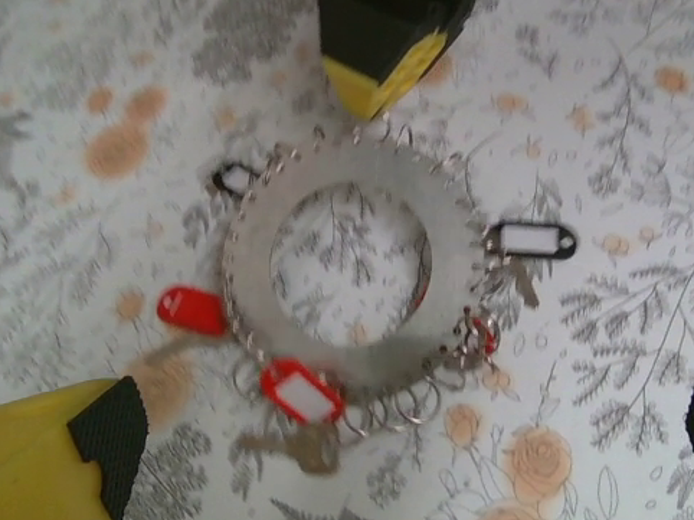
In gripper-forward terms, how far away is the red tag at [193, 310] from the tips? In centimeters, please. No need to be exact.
18 centimeters.

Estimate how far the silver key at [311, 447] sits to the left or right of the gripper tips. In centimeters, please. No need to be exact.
Left by 5 centimeters.

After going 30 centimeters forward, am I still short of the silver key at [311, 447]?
No.

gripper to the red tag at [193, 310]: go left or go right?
Left.

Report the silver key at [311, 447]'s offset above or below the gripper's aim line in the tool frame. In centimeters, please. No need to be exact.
Down by 16 centimeters.

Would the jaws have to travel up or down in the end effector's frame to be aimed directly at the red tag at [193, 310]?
Down.

